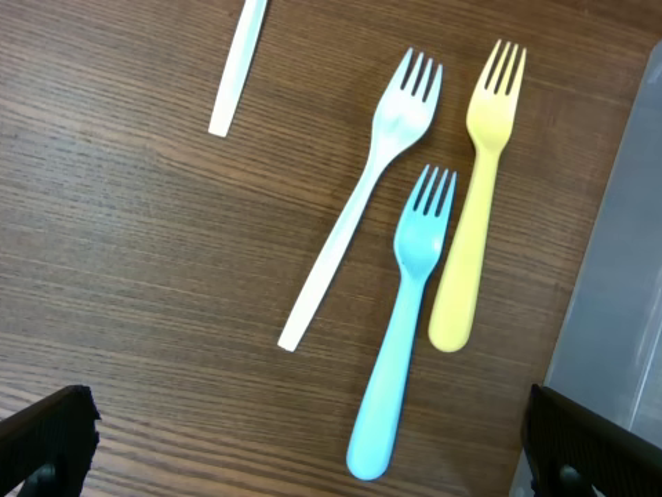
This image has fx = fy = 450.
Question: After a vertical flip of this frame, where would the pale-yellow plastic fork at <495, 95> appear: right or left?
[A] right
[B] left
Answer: [A] right

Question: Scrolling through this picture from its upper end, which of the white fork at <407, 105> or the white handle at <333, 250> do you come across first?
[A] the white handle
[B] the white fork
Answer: [B] the white fork

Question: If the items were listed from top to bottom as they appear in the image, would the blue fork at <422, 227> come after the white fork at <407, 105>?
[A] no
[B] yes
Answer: [B] yes

